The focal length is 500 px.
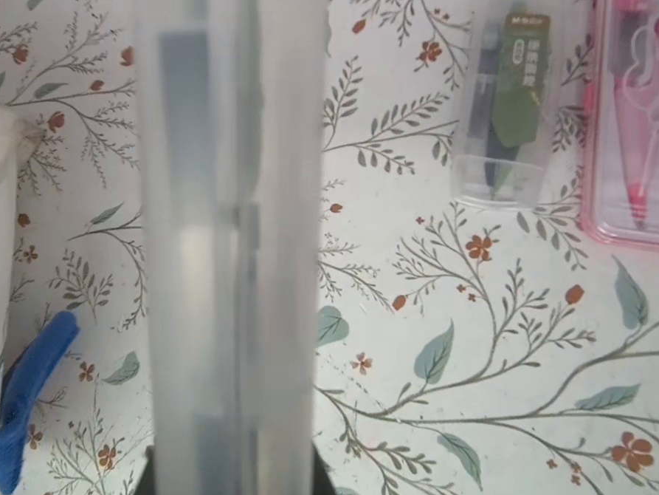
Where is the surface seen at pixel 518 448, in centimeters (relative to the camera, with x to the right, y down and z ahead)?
(8.9, 9.1, 28.2)

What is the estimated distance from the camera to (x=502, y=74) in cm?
28.7

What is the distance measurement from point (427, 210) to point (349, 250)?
49 mm

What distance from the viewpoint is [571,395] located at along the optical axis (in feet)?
0.926

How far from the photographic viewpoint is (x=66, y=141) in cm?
34.3

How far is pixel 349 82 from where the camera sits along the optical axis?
0.318 meters

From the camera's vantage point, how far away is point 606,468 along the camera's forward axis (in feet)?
0.910

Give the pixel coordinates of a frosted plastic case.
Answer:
[227,136]

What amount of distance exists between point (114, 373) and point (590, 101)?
0.320 metres

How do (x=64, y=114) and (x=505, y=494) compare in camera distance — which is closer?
(x=505, y=494)

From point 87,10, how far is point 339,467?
357mm

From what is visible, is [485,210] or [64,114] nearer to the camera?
[485,210]

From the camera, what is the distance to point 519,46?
288mm

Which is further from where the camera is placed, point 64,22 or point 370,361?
point 64,22

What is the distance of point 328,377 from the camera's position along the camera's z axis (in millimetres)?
297

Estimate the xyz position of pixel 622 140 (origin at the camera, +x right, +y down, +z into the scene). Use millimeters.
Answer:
(151, -55, 292)

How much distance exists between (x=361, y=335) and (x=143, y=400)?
142 millimetres

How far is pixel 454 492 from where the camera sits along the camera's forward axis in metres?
0.283
